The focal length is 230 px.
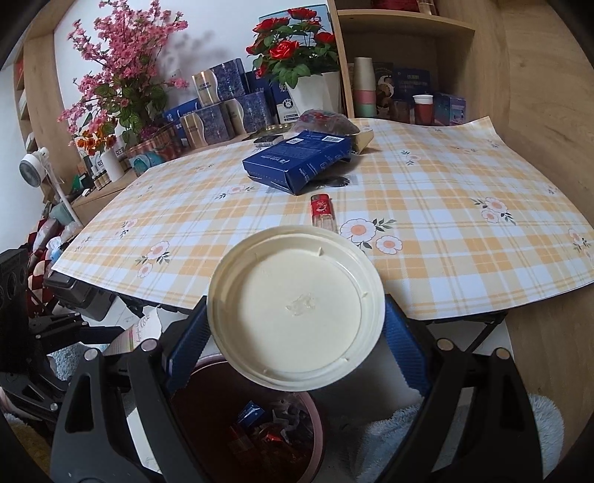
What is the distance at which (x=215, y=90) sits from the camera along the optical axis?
29.05 inches

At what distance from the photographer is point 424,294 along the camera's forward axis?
164 millimetres

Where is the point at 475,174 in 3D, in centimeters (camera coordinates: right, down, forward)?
(30.5, -10.9, 29.2)

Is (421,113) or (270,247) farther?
(421,113)

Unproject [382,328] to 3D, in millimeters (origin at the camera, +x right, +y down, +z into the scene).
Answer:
(40, 42, 96)

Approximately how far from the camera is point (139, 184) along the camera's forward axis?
23.60 inches

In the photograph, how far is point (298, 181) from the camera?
0.302 meters

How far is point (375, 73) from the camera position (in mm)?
611

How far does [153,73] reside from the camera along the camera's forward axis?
0.712 metres

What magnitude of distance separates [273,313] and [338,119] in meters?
0.351

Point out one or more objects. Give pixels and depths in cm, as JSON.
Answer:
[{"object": "round cream plastic lid", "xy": [297, 312], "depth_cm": 11.3}, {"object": "blue box", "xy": [297, 163], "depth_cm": 30.3}, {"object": "red lighter", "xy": [322, 209], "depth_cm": 26.4}, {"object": "yellow plaid cloth", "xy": [426, 207], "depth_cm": 24.8}, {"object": "crumpled bag", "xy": [327, 119], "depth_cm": 36.6}]

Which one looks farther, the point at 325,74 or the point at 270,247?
the point at 325,74

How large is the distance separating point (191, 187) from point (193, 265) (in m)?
0.260

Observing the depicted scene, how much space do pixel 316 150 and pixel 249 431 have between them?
0.537 m

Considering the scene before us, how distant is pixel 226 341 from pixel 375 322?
0.073 metres

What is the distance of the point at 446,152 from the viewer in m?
0.370

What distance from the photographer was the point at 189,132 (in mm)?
852

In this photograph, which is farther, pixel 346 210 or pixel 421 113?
pixel 421 113
